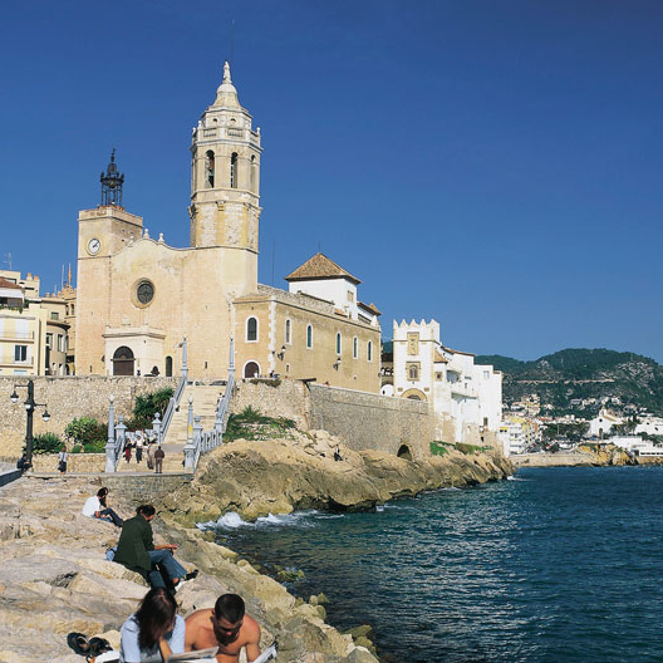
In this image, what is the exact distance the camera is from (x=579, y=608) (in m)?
18.4

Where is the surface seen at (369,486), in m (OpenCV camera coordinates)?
(1.82, 7.37, 40.61)

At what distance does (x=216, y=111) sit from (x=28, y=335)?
1819 cm

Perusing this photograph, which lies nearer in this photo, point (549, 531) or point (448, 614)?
point (448, 614)

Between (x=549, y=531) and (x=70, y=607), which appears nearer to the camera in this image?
(x=70, y=607)

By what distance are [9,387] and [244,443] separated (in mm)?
14020

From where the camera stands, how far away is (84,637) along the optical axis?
26.2 feet

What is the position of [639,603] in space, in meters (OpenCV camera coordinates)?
(6.89, 6.07, 18.91)

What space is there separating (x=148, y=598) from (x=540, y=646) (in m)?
10.4

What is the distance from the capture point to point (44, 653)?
7.60 m

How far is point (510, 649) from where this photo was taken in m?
14.8

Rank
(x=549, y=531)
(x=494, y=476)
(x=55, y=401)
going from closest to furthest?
(x=549, y=531) → (x=55, y=401) → (x=494, y=476)

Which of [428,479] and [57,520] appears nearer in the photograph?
[57,520]

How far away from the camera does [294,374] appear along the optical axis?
48.7m

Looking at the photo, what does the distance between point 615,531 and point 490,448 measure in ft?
150

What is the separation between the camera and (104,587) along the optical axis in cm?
1039

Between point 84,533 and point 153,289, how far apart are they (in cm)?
3519

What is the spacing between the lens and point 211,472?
1294 inches

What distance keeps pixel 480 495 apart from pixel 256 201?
22986mm

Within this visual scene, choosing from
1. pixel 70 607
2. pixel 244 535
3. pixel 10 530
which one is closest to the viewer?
pixel 70 607

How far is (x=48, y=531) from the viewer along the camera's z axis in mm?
14472

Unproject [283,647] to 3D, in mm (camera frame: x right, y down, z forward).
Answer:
(-661, 4313, 11621)

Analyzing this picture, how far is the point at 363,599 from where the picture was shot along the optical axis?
61.1ft
